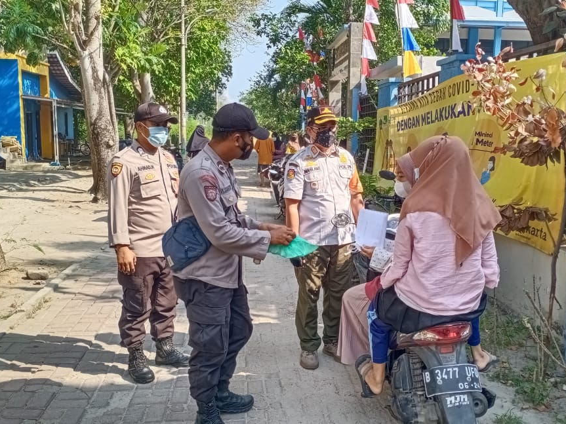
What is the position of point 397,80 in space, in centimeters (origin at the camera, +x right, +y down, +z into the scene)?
(186, -215, 929)

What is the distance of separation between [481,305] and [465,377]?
1.40ft

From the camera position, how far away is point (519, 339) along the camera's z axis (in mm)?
4449

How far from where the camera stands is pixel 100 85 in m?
12.6

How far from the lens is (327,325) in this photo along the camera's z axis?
14.6 feet

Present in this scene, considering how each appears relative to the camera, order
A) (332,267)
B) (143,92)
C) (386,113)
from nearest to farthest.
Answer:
(332,267)
(386,113)
(143,92)

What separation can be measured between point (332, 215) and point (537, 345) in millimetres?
1686

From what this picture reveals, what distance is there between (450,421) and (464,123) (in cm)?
349

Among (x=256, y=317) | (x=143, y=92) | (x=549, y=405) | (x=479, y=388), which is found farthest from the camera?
(x=143, y=92)

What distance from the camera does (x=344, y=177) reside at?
4309 mm

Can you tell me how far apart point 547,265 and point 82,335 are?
3.89m

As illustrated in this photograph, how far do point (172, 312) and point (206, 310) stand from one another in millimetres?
1237

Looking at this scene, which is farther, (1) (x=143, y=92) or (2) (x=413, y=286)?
(1) (x=143, y=92)

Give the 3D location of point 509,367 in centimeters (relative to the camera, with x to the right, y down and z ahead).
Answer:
(160, 110, 400)

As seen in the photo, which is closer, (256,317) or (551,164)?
(551,164)

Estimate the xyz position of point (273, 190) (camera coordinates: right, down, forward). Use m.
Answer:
(-0.18, -0.44, 11.59)

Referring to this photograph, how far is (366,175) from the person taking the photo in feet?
28.5

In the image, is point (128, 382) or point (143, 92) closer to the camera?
point (128, 382)

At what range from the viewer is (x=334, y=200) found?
4245 millimetres

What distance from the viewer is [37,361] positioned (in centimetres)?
446

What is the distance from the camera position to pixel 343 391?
12.8ft

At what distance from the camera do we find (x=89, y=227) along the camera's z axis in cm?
1064

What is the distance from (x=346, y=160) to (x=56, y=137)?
73.2ft
